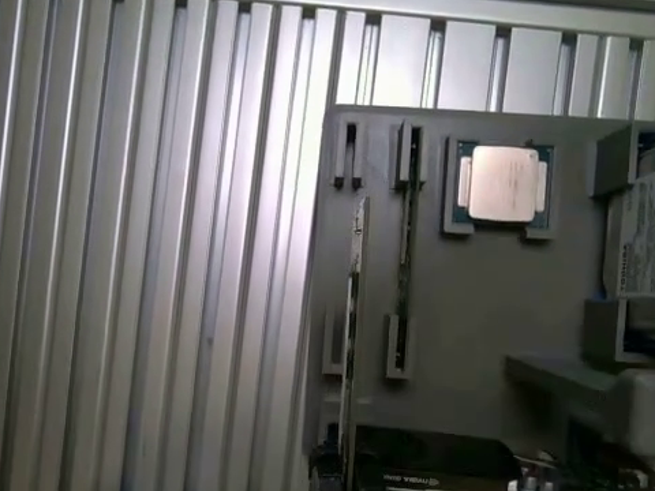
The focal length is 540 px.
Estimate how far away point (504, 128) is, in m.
0.312
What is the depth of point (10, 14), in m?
0.331
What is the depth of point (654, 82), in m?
0.318
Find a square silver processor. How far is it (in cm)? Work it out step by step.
Pixel: (502, 179)
Endpoints: (458, 181), (544, 186)
Size in pixels = √((544 − 458)² + (186 − 181)²) = 86 px
True size ≈ 4.8 cm
Depth = focal length × true size ÷ size in pixels = 540 × 4.8 ÷ 86 = 30.1 cm
